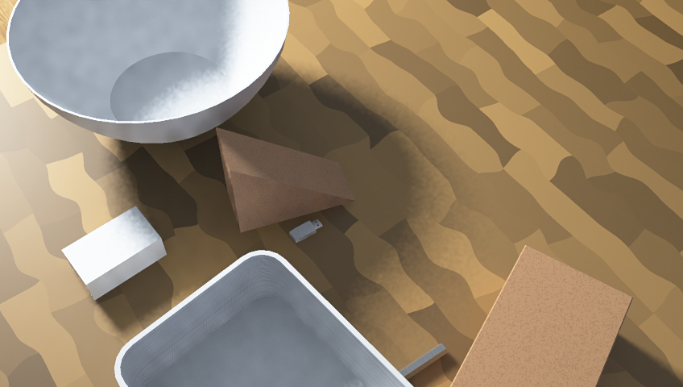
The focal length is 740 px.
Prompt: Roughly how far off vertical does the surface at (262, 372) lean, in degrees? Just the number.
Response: 90

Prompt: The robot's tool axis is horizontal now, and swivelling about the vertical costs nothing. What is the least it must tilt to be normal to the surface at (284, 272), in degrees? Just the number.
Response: 1

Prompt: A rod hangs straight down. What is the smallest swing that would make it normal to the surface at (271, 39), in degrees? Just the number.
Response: 60

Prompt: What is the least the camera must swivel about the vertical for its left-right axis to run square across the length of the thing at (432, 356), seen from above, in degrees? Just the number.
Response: 54

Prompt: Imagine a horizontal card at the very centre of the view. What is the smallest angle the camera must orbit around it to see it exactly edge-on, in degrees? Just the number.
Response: 55

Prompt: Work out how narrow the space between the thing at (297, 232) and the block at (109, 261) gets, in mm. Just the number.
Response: 99

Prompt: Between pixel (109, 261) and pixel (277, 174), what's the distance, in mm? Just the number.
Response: 141

